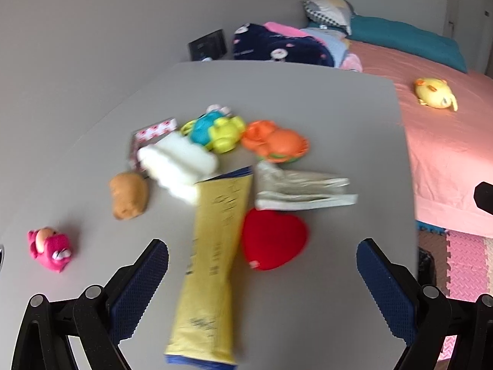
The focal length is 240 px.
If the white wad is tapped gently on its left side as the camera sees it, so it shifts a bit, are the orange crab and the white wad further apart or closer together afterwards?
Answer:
closer together
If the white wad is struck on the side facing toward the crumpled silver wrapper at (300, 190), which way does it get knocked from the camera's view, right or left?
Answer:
left
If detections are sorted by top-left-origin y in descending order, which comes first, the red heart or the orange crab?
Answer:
the red heart
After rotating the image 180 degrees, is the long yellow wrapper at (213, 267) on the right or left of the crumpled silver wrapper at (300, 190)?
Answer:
right
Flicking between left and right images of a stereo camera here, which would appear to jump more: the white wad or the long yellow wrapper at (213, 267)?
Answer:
the long yellow wrapper
